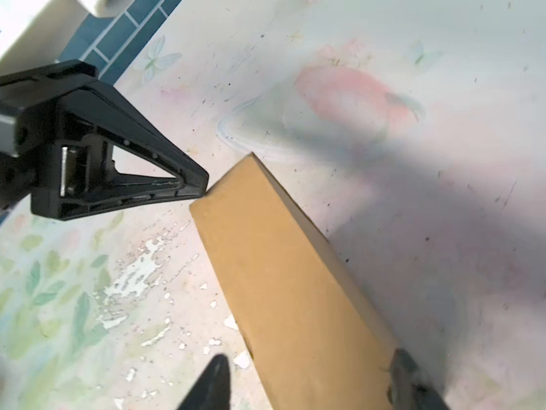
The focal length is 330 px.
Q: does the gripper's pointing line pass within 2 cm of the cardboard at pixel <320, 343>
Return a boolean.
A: false
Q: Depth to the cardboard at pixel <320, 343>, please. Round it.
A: 15 cm
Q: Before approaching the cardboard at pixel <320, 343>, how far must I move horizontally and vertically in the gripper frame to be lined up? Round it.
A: right: 1 cm and down: 4 cm
